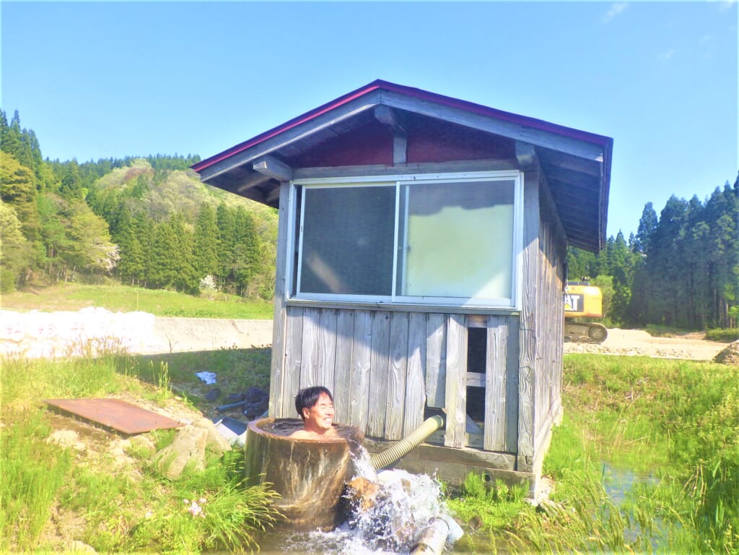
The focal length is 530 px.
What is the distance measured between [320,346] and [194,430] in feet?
5.18

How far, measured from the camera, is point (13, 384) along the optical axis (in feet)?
17.0

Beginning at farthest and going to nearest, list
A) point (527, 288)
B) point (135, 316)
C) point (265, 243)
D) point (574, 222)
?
point (265, 243) → point (135, 316) → point (574, 222) → point (527, 288)

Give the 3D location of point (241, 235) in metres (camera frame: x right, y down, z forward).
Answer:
(-13.78, -4.46, 56.66)

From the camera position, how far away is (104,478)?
3744 mm

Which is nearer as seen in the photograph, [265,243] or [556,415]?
[556,415]

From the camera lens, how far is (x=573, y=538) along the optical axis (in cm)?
316

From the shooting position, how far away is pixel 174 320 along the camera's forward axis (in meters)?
21.5

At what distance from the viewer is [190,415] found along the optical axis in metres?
6.24

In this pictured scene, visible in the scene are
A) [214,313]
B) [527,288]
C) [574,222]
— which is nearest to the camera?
[527,288]

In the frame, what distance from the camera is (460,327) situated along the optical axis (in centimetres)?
511

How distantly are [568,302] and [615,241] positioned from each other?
54546mm

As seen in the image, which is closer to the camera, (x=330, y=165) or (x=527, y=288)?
(x=527, y=288)

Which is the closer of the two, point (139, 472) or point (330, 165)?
point (139, 472)

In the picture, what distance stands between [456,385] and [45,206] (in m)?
51.7

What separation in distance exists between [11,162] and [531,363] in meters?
51.0

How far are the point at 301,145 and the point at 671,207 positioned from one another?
55637mm

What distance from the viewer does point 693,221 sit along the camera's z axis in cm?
4747

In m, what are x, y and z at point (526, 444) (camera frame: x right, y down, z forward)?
(1.43, 1.51, 4.79)

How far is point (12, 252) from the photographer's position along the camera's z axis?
121ft

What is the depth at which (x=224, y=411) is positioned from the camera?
679cm

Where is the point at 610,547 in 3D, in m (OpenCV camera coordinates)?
(1.35, 1.51, 2.95)

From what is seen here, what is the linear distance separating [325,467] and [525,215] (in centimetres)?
290
